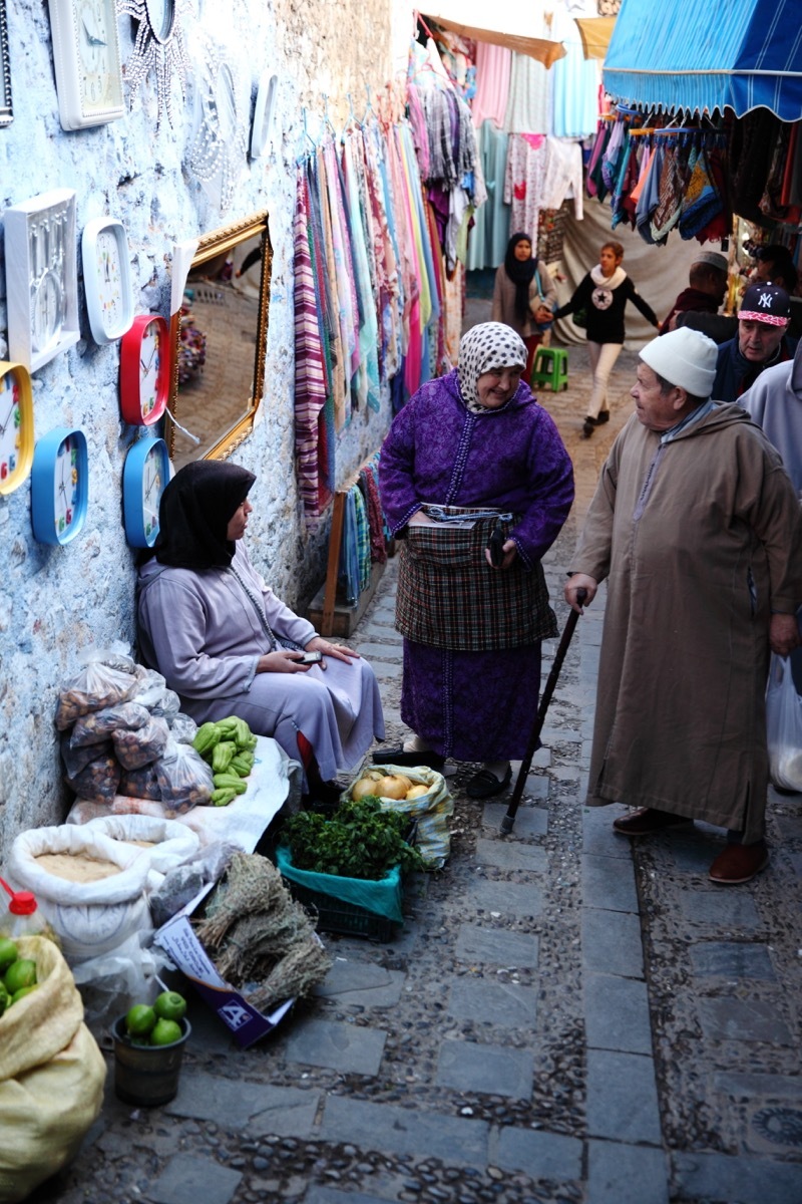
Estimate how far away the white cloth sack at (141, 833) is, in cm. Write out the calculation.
Endpoints: (87, 822), (158, 886)
Real span ≈ 29.7 cm
Apparent span = √((158 - 87)² + (886 - 822)²) = 96 px
Focal length ≈ 1220 px
Depth = focal length · real span / apparent span = 1220 · 29.7 / 96 = 377.4 cm
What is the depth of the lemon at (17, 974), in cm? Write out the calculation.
Endpoints: (18, 958), (18, 990)
Real span ≈ 8.0 cm
Apparent span = 990 - 958 = 32 px
Depth = focal length · real span / apparent span = 1220 · 8.0 / 32 = 305.0 cm
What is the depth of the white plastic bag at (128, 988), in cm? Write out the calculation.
Endpoints: (86, 1022), (170, 964)
Real span ≈ 28.9 cm
Apparent span = √((170 - 86)² + (1022 - 964)²) = 102 px
Depth = focal length · real span / apparent span = 1220 · 28.9 / 102 = 345.7 cm
